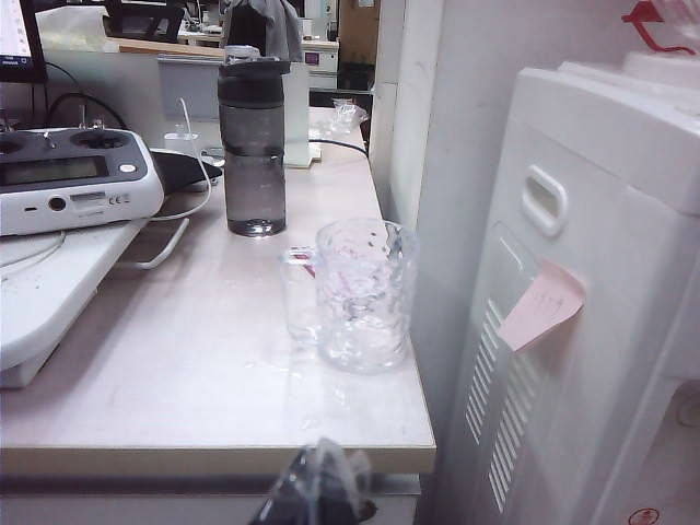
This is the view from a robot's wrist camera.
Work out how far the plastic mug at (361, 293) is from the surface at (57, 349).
0.243 m

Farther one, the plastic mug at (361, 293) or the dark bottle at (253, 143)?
The dark bottle

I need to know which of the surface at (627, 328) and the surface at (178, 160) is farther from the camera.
The surface at (178, 160)

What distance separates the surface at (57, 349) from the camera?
0.387 m

